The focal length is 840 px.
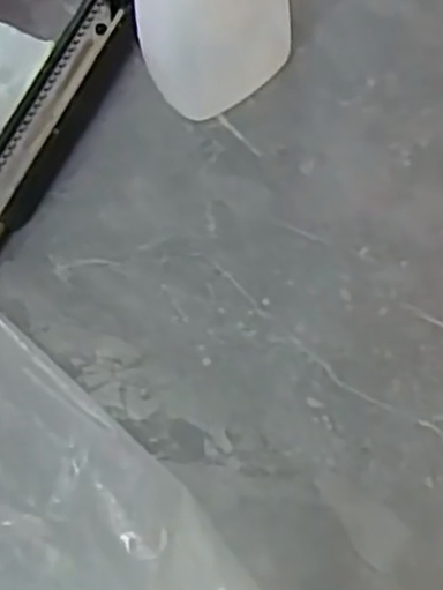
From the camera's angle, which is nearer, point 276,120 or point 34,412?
point 34,412

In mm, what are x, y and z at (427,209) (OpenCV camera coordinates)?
(47, -20, 194)

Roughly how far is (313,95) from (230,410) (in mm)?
82

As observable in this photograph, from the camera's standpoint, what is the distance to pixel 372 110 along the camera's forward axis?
20.6 cm

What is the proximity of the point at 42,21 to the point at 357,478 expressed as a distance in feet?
0.480

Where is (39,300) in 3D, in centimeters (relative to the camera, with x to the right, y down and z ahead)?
(-4.2, 0.1, 19.6)

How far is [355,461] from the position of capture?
0.172 metres

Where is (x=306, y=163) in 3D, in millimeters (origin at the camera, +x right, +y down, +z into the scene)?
(20, -31, 202)

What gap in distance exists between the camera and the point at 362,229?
19.4 centimetres

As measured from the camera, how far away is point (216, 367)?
18.4 cm

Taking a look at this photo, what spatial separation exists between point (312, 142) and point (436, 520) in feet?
0.303

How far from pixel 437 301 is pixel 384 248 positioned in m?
0.017

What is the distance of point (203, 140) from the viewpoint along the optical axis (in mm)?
208

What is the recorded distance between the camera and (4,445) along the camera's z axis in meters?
0.179

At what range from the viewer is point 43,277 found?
198 millimetres

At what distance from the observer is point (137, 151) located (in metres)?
0.209

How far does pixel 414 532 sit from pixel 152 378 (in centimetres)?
6.4

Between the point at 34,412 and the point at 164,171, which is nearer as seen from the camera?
the point at 34,412

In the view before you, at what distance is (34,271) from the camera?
0.199 meters

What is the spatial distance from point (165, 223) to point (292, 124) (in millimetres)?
40
